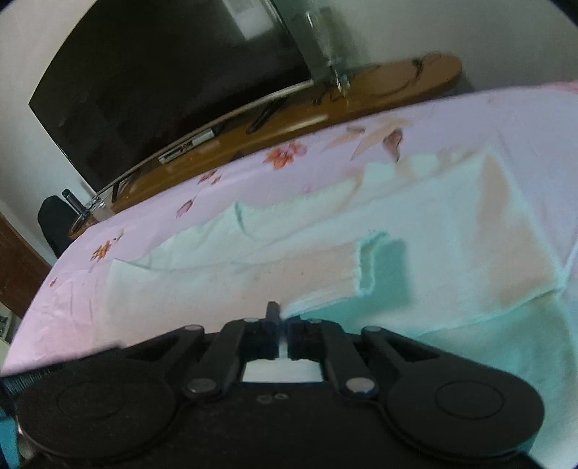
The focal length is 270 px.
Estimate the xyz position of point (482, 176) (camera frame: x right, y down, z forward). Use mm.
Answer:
(172, -61, 183)

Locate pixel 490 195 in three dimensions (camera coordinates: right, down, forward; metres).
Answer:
(0.165, -0.041, 0.168)

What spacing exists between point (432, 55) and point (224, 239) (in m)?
0.984

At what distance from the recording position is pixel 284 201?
282 mm

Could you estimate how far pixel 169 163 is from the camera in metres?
0.961

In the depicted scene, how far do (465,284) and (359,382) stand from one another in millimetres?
124

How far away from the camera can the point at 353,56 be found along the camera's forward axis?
0.769 metres

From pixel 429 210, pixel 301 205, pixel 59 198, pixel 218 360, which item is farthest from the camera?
pixel 59 198

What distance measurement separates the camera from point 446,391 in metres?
0.048

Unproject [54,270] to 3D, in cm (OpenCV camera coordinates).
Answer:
(-65.5, 6.9, 55.4)

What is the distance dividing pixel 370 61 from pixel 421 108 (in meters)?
0.671

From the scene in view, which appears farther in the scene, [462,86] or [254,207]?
[462,86]

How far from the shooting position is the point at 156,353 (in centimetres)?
7.3

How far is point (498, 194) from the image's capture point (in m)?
0.165

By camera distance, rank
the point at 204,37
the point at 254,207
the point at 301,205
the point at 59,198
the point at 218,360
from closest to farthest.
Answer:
the point at 218,360 → the point at 301,205 → the point at 254,207 → the point at 204,37 → the point at 59,198

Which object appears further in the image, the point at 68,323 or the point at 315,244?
the point at 68,323

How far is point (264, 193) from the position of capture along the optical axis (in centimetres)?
31.4

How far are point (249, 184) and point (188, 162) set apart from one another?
63.1 cm

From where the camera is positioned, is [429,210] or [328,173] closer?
[429,210]

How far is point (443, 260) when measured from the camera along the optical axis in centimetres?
15.8

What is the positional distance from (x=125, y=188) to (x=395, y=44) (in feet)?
4.150

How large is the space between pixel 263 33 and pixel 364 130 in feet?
1.761

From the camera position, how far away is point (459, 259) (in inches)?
5.96
